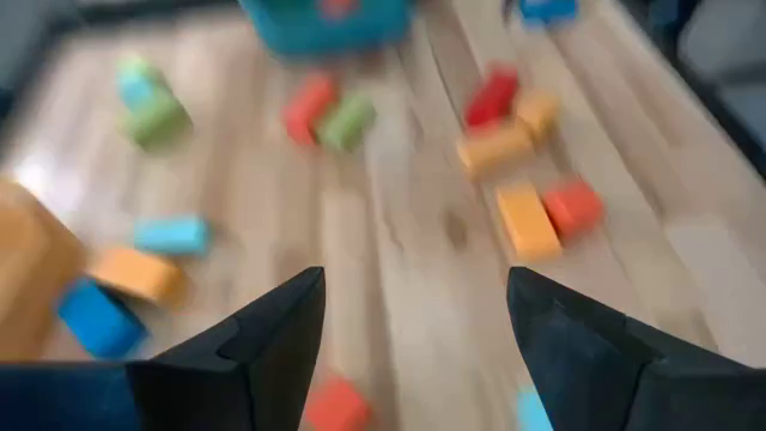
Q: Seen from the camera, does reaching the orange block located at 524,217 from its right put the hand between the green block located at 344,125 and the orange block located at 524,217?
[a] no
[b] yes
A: a
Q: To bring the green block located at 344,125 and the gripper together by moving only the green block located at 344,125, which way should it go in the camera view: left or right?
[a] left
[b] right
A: b
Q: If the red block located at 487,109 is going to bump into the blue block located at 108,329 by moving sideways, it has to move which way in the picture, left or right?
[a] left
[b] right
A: a
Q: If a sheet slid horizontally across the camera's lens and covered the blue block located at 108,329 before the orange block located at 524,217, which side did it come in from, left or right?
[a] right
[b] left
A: b
